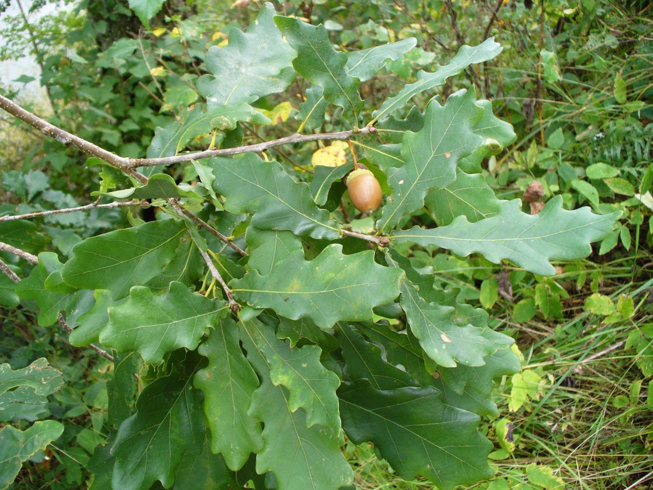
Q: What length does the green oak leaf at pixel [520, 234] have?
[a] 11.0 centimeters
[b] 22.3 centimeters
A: [a]
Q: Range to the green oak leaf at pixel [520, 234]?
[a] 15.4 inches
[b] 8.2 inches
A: [a]
